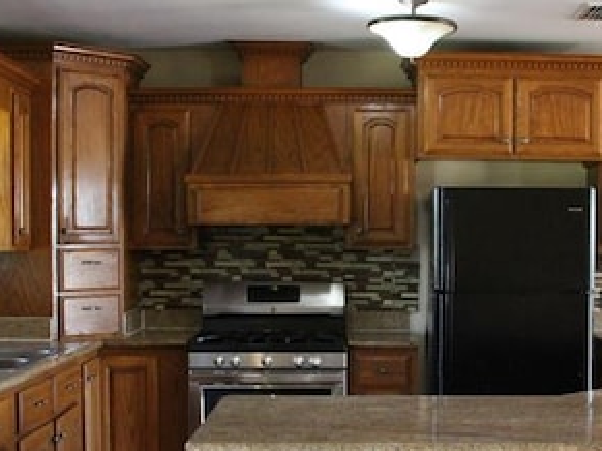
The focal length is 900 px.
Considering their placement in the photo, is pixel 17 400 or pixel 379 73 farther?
pixel 379 73

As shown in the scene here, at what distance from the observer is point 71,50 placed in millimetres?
4234

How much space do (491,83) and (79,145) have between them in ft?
6.40

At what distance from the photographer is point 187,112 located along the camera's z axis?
14.9ft

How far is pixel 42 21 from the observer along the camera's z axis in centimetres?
418

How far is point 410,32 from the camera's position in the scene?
3570mm

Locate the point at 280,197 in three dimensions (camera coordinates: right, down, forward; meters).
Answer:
(-0.09, -0.13, 4.34)

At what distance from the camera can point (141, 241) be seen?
179 inches

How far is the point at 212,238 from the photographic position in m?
4.77

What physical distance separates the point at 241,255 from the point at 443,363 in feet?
4.11

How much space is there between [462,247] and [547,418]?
1.93 meters

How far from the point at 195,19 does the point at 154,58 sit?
0.75m

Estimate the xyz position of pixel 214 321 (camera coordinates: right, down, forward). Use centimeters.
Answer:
(-44, 50, 465)

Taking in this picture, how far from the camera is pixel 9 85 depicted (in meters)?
3.95

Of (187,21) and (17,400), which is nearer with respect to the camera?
(17,400)

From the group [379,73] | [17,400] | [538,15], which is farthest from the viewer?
[379,73]

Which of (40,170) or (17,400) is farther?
(40,170)

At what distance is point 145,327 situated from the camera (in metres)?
4.78

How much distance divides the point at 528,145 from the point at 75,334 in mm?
2327

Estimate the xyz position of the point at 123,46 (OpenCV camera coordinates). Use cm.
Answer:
(-88, -89, 470)

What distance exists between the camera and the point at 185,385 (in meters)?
4.21

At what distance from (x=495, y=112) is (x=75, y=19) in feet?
6.40

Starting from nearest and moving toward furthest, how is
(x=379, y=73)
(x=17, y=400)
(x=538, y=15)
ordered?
1. (x=17, y=400)
2. (x=538, y=15)
3. (x=379, y=73)
